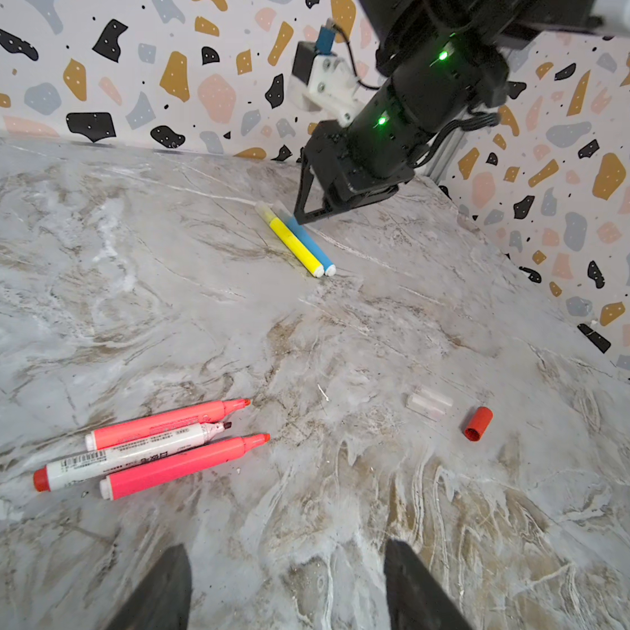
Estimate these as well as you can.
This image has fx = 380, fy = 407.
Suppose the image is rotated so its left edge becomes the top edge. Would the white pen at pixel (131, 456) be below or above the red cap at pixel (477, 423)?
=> Above
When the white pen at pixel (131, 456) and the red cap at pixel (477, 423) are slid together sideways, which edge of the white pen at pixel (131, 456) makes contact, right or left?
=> Right
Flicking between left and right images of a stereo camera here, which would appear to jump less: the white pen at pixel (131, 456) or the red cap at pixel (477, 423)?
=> The red cap
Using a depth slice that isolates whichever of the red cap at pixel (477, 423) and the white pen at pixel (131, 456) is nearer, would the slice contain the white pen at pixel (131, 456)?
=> Yes
